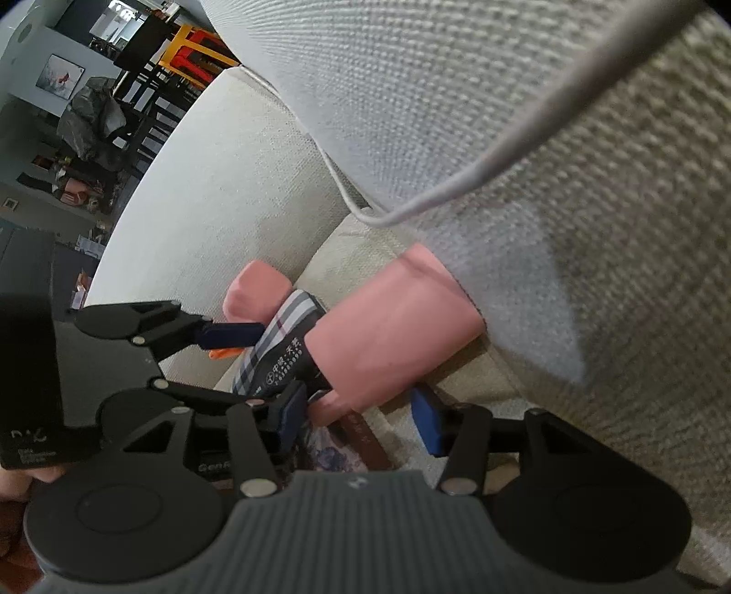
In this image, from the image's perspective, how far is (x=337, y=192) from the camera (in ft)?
0.907

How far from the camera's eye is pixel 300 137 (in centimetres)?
26.3

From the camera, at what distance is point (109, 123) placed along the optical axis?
4.457 feet

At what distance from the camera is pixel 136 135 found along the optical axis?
162.0cm

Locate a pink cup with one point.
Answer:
(393,334)

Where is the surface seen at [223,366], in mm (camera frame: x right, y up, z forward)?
(-144, -58, 326)

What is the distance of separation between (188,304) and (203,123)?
200 mm

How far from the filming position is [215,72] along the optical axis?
1.727 metres

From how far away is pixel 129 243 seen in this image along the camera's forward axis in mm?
344

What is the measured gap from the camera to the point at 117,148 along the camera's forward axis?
60.44 inches

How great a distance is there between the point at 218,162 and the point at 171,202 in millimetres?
74

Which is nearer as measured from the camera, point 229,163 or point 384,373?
point 384,373

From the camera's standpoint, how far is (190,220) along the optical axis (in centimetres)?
29.9

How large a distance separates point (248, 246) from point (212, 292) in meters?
0.057

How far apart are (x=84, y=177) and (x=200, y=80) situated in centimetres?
432.0

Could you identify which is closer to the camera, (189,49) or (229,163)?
(229,163)

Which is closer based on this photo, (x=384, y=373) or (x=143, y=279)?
(x=384, y=373)

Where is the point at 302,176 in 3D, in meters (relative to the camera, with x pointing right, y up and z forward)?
(-0.052, 0.112, 0.270)
